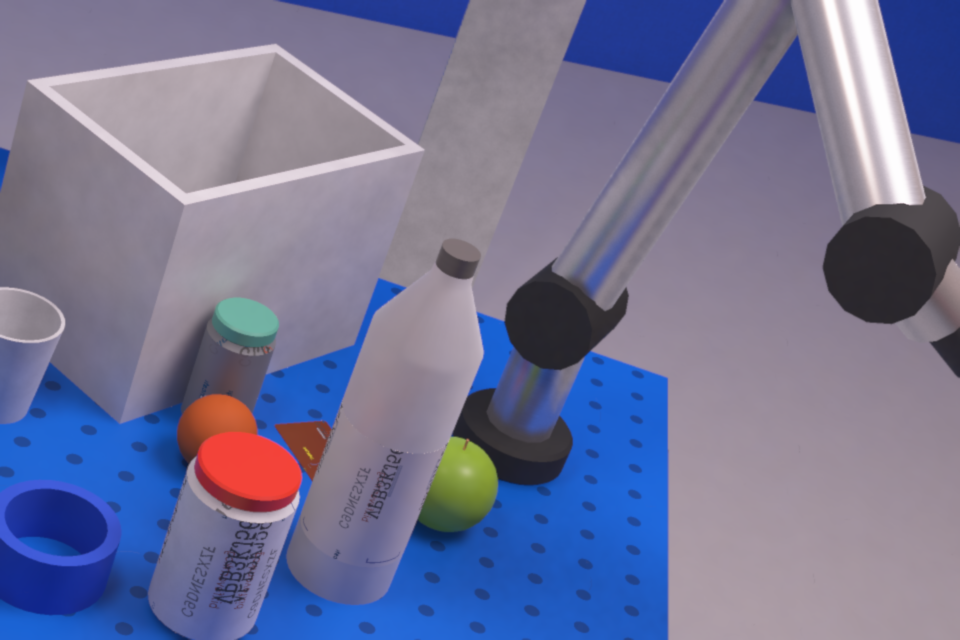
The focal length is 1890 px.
So how far away from us is the jar located at x=225, y=537 in this picture? A rough figure will do. Reply in plain English.
Answer: Close to 1.3 m.
What distance separates the bottle located at x=390, y=433 from the camera? A rough figure will do. Reply in plain English.
Answer: Roughly 1.4 m from the viewpoint.
Tell me: pixel x=747, y=632 or pixel x=775, y=283, which is nearer the camera? Reply in plain English.
Answer: It's pixel x=747, y=632.
How far away does pixel x=38, y=376 sit from the point where this was shot? A rough figure will do. Reply in plain English.
Answer: The camera is 1.5 m from pixel x=38, y=376.
